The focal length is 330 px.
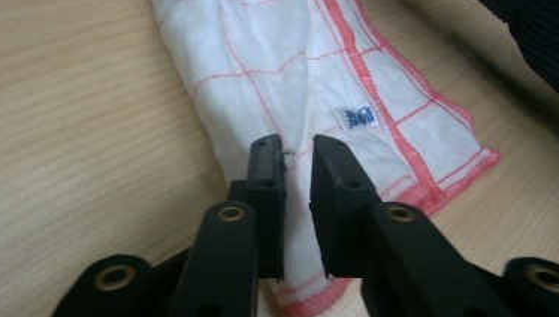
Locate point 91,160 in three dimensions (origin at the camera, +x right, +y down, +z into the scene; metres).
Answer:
(-0.075, 0.001, 0.127)

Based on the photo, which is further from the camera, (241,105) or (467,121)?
(467,121)

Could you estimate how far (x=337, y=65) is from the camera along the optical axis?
0.186 m

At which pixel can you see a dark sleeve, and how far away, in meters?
(532, 24), 0.193 meters

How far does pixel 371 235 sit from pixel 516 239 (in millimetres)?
142

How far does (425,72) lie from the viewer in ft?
0.695

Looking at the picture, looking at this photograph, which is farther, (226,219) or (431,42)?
(431,42)

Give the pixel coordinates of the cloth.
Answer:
(286, 47)

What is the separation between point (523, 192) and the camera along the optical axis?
18.7cm

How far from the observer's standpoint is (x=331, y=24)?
0.198 metres

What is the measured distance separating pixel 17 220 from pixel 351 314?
0.403ft

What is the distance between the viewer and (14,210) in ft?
0.364

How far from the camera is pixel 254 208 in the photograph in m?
0.079

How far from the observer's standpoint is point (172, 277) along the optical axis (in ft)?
0.209

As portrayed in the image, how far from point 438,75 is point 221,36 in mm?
143

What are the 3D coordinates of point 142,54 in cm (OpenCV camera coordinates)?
(-6.8, -5.1, 15.7)

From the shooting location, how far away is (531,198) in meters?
0.186

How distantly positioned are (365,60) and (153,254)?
0.157 m

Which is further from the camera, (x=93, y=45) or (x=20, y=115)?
(x=93, y=45)
